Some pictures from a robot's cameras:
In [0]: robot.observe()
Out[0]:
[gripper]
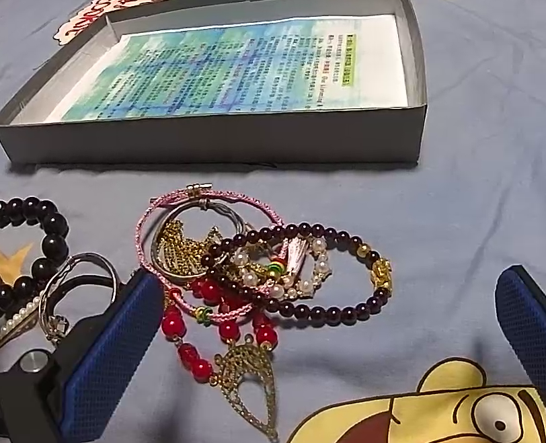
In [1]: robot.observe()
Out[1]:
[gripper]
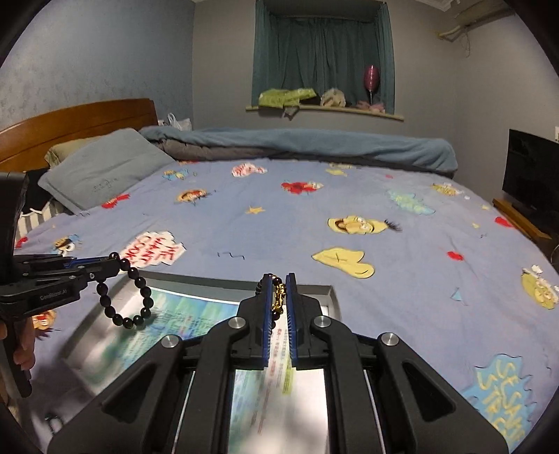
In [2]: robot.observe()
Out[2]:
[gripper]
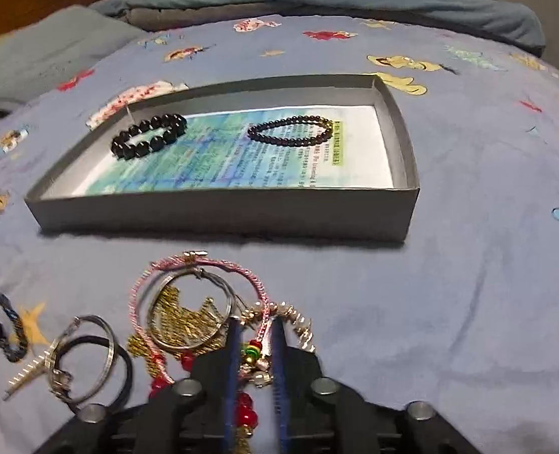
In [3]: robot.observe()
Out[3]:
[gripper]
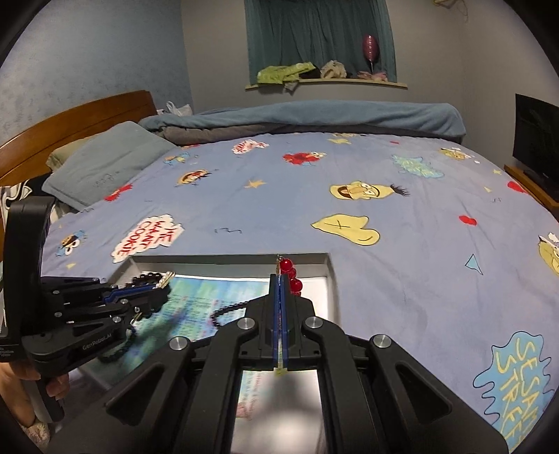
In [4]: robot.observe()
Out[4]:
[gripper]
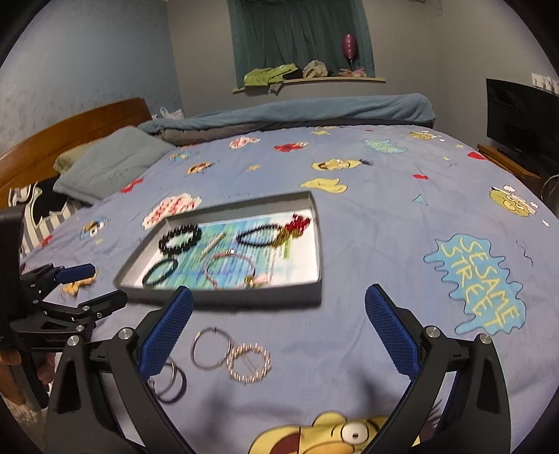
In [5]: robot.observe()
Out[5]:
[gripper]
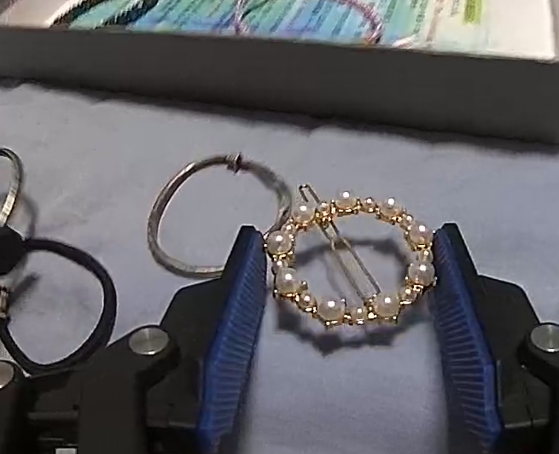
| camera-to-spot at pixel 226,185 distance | 17 centimetres |
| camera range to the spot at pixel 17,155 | 20 centimetres |
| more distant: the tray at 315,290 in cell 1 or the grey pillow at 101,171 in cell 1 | The grey pillow |
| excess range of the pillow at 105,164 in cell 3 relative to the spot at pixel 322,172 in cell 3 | 20 centimetres |
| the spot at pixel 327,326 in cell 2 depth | 13 centimetres |
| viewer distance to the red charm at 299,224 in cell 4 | 33 centimetres |
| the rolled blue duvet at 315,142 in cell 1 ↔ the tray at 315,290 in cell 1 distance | 91 centimetres |
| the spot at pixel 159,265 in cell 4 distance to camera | 31 centimetres |
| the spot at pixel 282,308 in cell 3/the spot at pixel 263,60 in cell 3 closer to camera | The spot at pixel 282,308 in cell 3 |
